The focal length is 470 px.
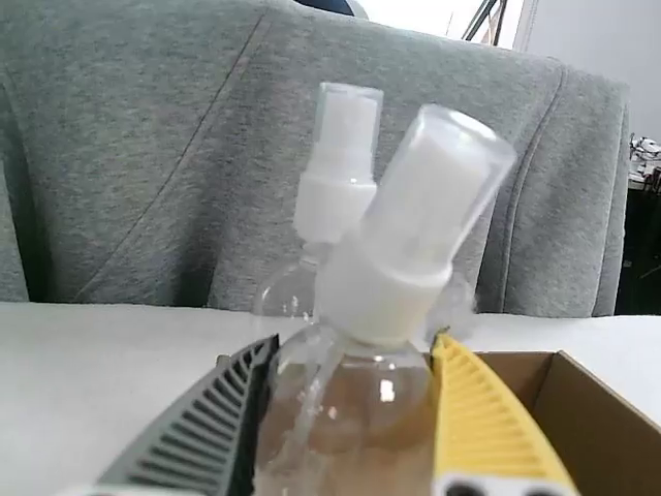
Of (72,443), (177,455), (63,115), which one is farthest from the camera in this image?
(63,115)

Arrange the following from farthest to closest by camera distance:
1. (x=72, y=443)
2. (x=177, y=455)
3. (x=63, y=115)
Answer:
(x=63, y=115), (x=72, y=443), (x=177, y=455)

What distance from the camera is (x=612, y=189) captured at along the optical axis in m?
0.362

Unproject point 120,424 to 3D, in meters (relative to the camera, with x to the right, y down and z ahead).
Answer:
(-0.093, 0.083, 0.217)

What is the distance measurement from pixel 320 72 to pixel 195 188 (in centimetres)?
10.6

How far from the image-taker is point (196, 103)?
277 mm

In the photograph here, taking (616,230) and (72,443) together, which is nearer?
(72,443)

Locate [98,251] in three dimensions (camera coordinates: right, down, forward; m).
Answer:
(-0.149, 0.005, 0.313)

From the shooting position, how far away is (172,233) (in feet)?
1.025

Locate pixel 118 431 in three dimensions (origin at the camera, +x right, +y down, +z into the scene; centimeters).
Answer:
(-9.3, 8.5, 21.4)

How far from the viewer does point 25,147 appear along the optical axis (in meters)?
0.289

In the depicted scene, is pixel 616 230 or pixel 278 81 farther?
pixel 616 230

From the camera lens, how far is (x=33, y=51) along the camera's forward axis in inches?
10.56

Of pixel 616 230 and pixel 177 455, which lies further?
pixel 616 230

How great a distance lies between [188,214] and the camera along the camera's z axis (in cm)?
30.8

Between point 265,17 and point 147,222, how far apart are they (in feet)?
0.482

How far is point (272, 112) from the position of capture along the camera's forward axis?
0.280m

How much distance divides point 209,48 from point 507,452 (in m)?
0.253

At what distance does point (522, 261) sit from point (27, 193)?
35.7cm

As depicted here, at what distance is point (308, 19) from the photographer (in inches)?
10.35

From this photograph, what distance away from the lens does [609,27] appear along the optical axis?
183.5 cm

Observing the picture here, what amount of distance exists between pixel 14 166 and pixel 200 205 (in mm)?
117

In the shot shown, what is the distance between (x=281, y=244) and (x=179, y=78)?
0.118m
